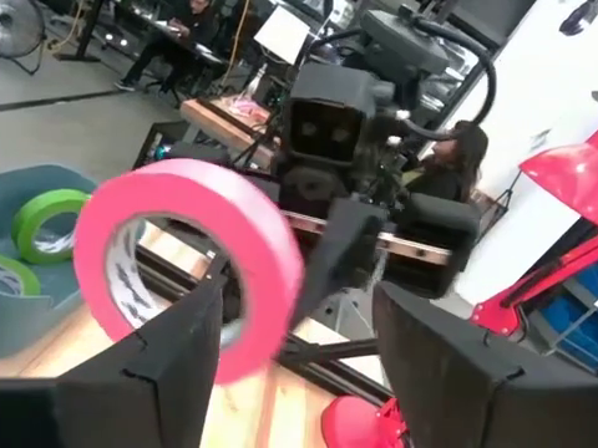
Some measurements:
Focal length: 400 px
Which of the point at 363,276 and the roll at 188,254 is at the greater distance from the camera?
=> the roll at 188,254
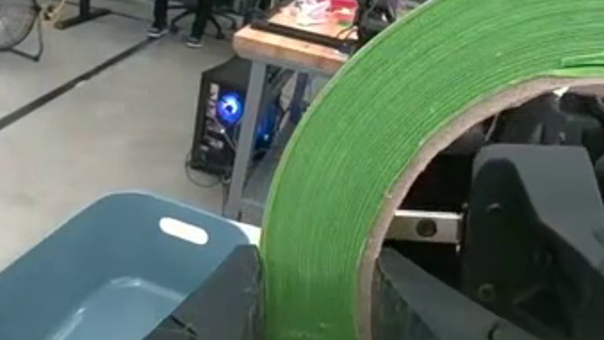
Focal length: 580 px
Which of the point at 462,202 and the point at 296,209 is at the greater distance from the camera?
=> the point at 462,202
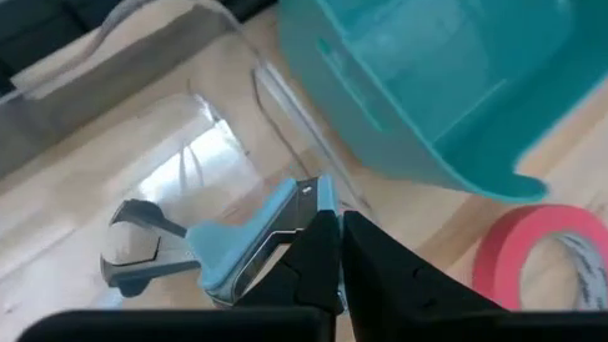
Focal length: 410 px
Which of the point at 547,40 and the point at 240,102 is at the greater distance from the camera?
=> the point at 547,40
